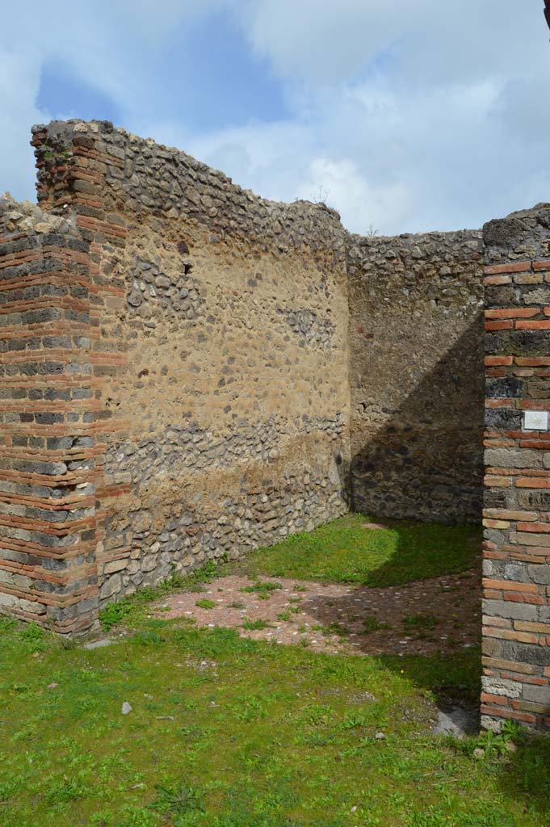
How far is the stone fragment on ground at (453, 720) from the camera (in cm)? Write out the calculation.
Endpoints: (434, 725), (478, 724)
Real span ≈ 32.9 cm
Span in the image = sqrt((478 - 434)^2 + (725 - 724)^2) = 44 px
Focal length ≈ 610 px
Depth = focal length * real span / span in the image = 610 * 32.9 / 44 = 456.1 cm
